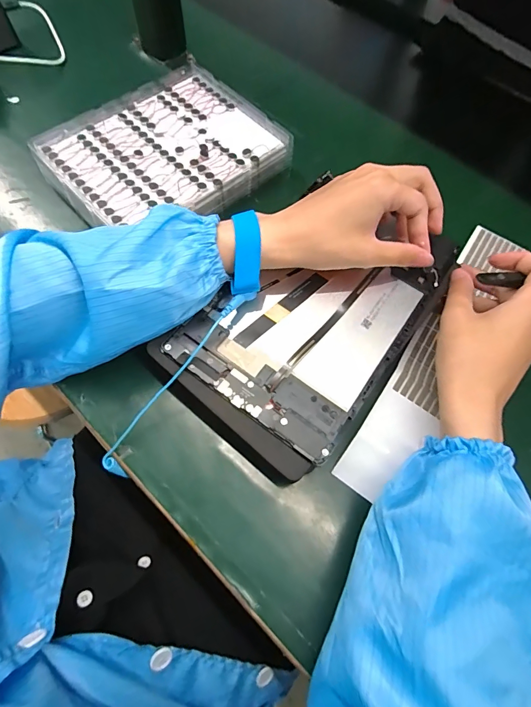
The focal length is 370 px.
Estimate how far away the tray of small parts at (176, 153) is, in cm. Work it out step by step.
Opposite edges: (67, 202), (260, 110)
Real size ≈ 22.6 cm
Apparent size = √((260 - 67)² + (202 - 110)²) = 214 px
Depth = focal length × real size / apparent size = 370 × 22.6 / 214 = 39.1 cm
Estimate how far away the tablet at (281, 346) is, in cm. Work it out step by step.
Opposite edges: (446, 239), (251, 462)
Real size ≈ 24.6 cm
Apparent size = √((446 - 251)² + (462 - 239)²) = 296 px
Depth = focal length × real size / apparent size = 370 × 24.6 / 296 = 30.8 cm
